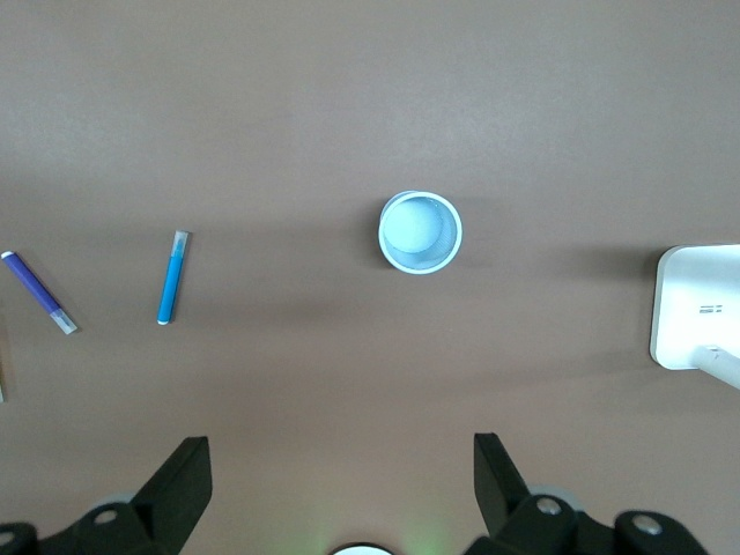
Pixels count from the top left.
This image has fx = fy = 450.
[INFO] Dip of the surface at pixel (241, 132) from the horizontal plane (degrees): 0
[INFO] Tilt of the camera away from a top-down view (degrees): 13
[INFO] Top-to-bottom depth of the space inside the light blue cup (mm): 85
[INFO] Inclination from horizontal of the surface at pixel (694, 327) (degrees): 2
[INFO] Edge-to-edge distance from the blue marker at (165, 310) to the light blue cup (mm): 247
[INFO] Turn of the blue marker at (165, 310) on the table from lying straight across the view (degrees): 74
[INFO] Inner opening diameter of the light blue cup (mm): 82
